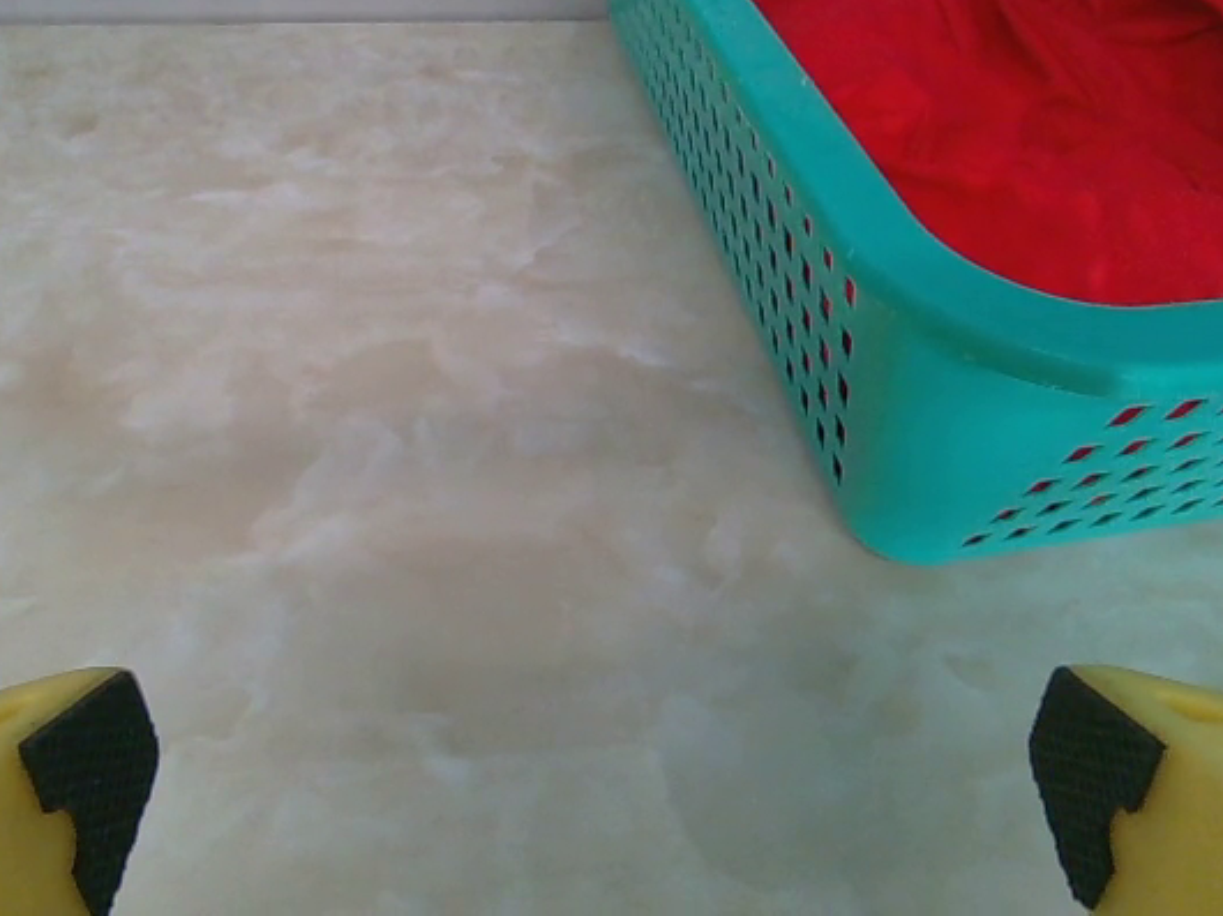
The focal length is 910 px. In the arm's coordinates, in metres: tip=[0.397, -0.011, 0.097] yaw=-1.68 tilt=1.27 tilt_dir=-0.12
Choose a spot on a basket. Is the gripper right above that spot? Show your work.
Basket: at (940, 430)
Going straight down, the gripper lands: below the picture
Offset right in the picture ≈ 0.059 m
Offset up in the picture ≈ 0.061 m
Picture right, in the arm's axes = (cos(yaw), sin(yaw)) = (cos(-1.68), sin(-1.68)) = (-0.109, -0.994)
Picture up, in the arm's axes = (-sin(yaw), cos(yaw)) = (0.994, -0.109)
Move = offset right · picture right + offset up · picture up = 0.059 · (-0.109, -0.994) + 0.061 · (0.994, -0.109) = (0.054, -0.065) m
New position = tip + move = (0.397, -0.011) + (0.054, -0.065) = (0.451, -0.076) m
Length of the move = √(0.054² + (-0.065)²) = 0.085 m
Lined up (within 0.02 m)? 0.085 ≥ 0.02, so no
